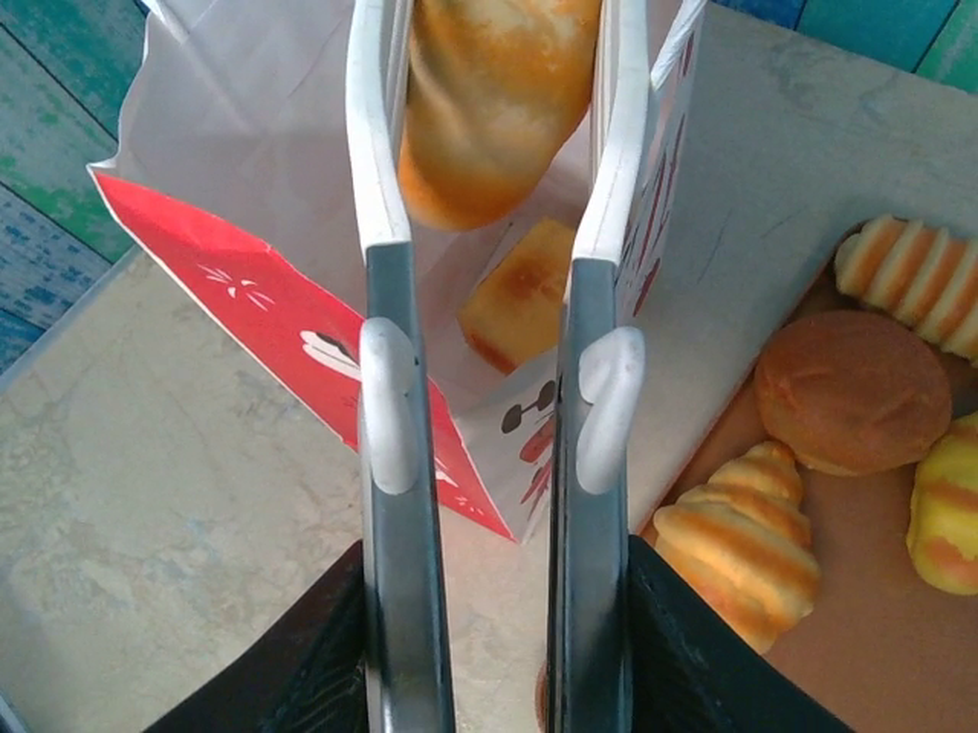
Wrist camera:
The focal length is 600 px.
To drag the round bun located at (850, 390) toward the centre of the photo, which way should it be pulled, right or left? left
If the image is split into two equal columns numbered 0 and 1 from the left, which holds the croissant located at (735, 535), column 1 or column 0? column 1
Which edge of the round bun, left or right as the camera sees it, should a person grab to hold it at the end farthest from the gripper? right
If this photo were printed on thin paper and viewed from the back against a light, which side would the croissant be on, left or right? left
